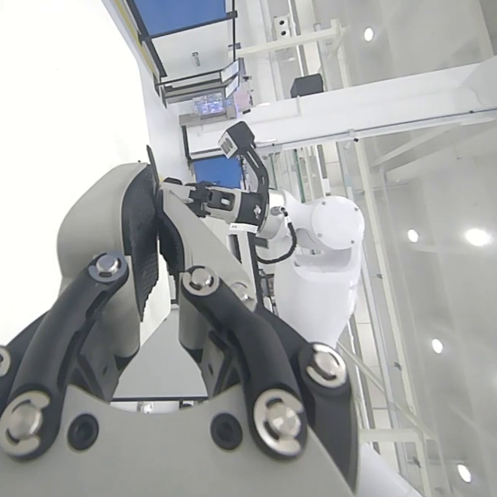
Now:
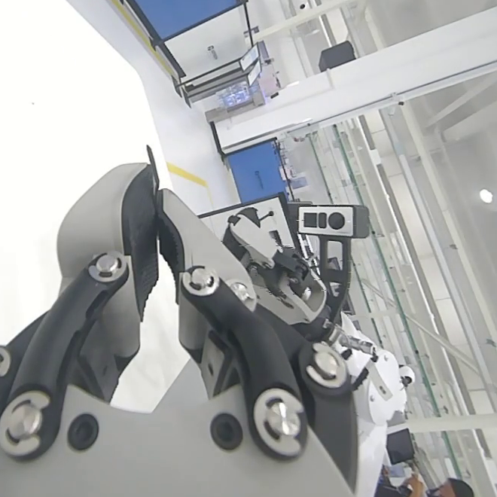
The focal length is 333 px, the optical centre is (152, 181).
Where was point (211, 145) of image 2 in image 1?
[181, 149]
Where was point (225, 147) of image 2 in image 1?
[193, 152]
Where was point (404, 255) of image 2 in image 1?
hidden
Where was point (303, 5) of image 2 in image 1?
[284, 32]
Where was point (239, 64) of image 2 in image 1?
[218, 75]
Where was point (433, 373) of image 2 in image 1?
hidden
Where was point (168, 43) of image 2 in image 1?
[155, 41]
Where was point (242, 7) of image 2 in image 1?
[230, 21]
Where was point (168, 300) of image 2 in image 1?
hidden
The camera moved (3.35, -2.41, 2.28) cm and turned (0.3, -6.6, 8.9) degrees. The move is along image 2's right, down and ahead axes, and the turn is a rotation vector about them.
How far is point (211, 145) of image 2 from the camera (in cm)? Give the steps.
In image 1: (181, 149)
Lens distortion: small
Without the rotation = (181, 149) rotated by (-0.3, 6.6, -8.9) degrees = (215, 143)
Parallax in x = 215 - 211 = 4 px, too small to triangulate
Depth ~ 368.6 cm
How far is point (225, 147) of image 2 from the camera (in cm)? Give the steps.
In image 1: (193, 152)
Lens distortion: small
Without the rotation = (193, 152) rotated by (-0.3, 6.6, -8.9) degrees = (227, 144)
Parallax in y = 144 - 147 = -3 px, too small to triangulate
Depth ~ 375.2 cm
